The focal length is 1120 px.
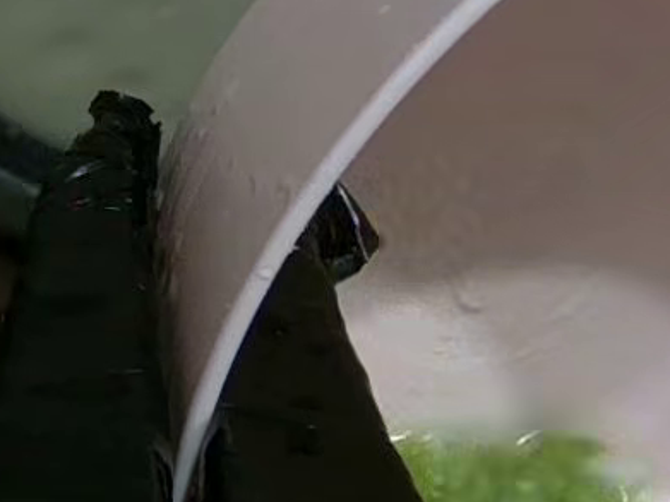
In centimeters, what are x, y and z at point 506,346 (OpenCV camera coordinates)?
(2.5, 1.5, 18.6)

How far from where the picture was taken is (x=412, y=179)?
17.0cm

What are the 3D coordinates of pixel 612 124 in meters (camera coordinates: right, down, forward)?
(0.038, -0.018, 0.172)

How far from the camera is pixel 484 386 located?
186 millimetres

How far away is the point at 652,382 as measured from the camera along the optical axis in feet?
0.62

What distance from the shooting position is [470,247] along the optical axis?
7.03 inches

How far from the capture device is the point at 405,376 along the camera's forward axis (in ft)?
0.60

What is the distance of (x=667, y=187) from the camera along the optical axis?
180 millimetres

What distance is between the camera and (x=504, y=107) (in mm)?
166

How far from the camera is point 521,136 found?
0.559ft

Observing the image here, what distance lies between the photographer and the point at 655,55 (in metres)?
0.17
